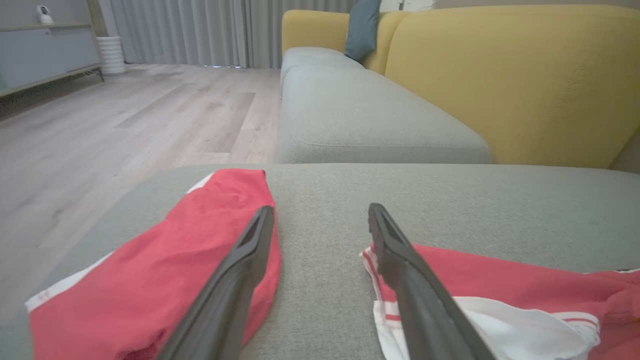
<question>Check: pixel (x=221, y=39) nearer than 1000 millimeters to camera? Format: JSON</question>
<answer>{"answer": false}</answer>
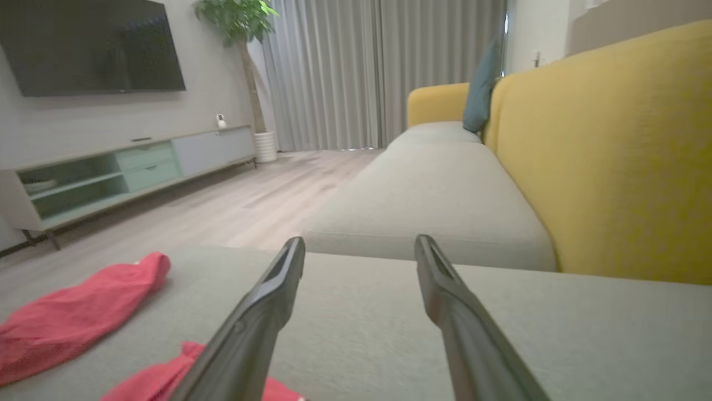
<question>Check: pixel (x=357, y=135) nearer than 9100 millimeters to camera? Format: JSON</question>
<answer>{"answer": true}</answer>
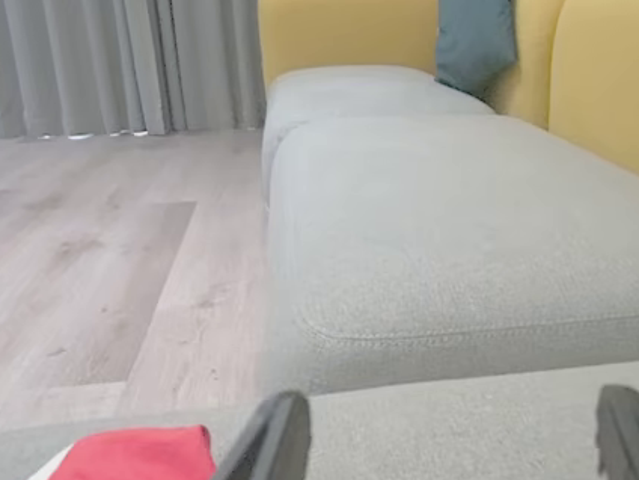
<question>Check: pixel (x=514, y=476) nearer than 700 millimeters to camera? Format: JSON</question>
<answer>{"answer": true}</answer>
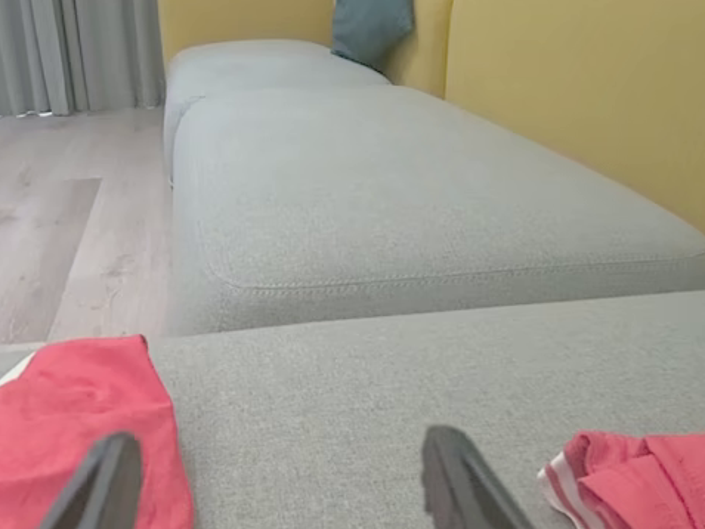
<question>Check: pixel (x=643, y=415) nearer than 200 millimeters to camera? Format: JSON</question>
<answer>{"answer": false}</answer>
